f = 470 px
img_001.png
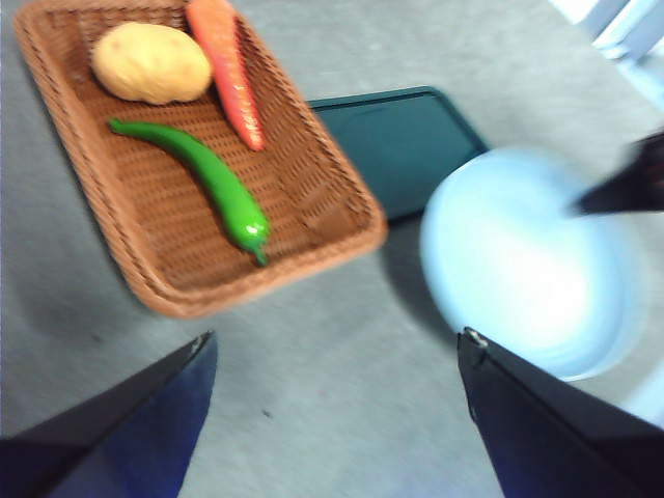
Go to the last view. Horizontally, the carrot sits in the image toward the left.
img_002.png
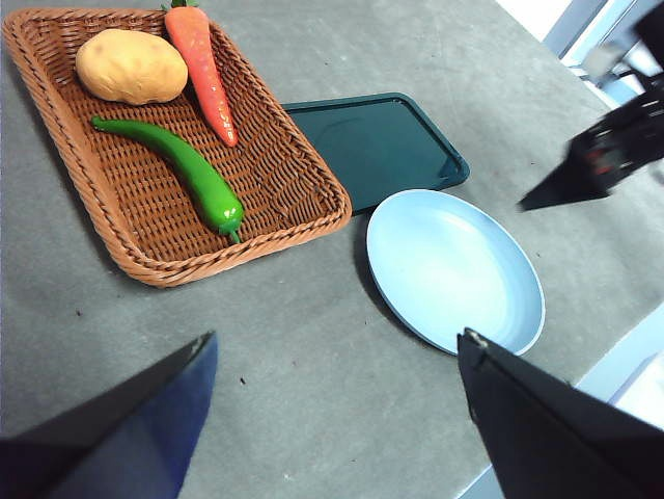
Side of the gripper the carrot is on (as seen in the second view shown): left
